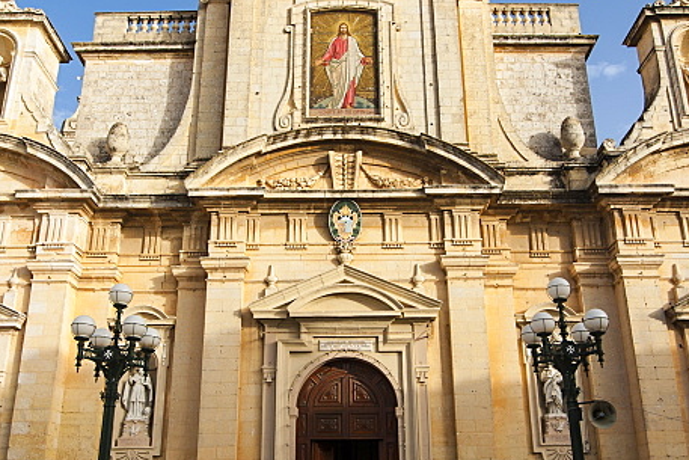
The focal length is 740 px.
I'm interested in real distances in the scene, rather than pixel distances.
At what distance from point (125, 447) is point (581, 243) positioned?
10612 mm

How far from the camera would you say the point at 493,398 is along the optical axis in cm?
1499

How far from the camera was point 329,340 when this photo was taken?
15.2 m

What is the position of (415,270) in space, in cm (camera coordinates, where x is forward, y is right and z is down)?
(1589, 151, 88)

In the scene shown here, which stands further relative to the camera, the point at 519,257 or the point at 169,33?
the point at 169,33

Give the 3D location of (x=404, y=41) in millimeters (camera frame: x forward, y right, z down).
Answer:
(18500, 1476, -4620)

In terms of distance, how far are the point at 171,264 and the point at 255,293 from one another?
7.08ft

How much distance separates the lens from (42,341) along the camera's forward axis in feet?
50.0

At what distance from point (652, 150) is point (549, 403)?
6.10 meters

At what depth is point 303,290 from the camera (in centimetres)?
1543

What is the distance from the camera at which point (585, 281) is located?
16.3 meters

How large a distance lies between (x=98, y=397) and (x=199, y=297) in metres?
2.89

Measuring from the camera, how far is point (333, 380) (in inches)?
597

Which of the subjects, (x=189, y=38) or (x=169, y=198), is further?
(x=189, y=38)

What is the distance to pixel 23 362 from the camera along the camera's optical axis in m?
15.0

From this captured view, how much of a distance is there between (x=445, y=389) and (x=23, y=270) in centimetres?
935

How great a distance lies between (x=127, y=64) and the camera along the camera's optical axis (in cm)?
1973

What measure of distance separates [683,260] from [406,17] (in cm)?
870

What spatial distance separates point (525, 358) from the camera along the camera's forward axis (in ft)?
50.4

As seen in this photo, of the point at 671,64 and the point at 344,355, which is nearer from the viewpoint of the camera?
the point at 344,355

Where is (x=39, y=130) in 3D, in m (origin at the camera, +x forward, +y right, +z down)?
(17.74, -7.24, -2.35)
